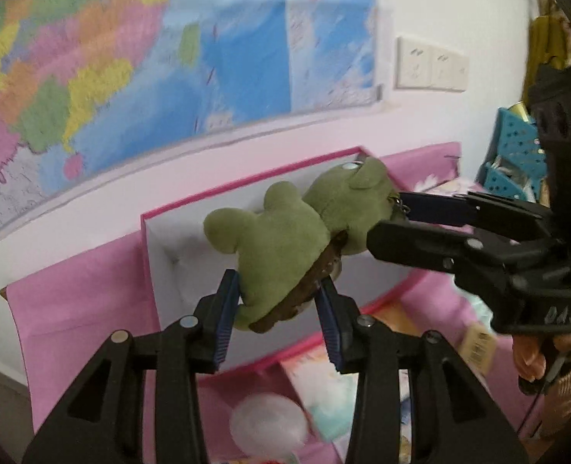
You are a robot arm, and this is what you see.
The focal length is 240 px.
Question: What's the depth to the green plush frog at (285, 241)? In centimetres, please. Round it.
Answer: 10 centimetres.

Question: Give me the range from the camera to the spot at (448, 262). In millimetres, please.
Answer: 71 millimetres or so.

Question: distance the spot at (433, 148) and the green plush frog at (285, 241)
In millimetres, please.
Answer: I get 454 millimetres.

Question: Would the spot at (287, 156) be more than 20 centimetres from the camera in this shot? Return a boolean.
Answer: True

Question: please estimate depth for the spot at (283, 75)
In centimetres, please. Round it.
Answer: 22 centimetres, roughly.

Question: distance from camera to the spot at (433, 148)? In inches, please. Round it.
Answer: It's 16 inches away.

